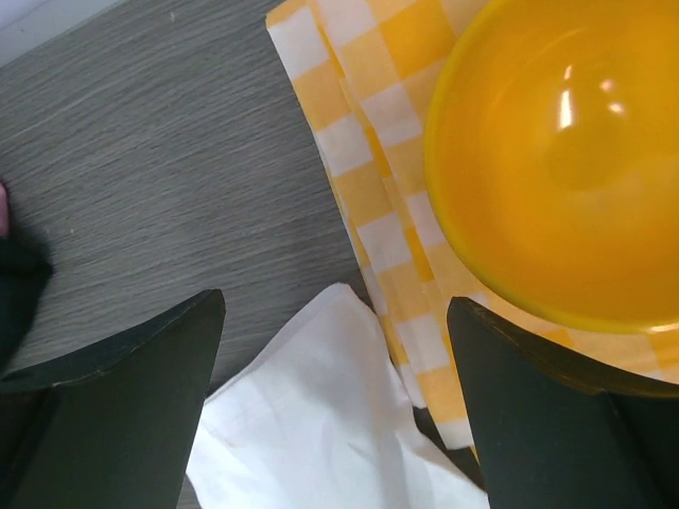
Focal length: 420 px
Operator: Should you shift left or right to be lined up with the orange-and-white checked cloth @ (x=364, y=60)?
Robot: right
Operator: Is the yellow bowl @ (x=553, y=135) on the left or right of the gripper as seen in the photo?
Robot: right
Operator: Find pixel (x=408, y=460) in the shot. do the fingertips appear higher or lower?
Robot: higher
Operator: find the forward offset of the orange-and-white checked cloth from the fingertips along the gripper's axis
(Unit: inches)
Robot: 3.8 inches
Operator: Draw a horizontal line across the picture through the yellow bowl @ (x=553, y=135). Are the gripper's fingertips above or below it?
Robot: below
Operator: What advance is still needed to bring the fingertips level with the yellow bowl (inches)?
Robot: 2.1 inches
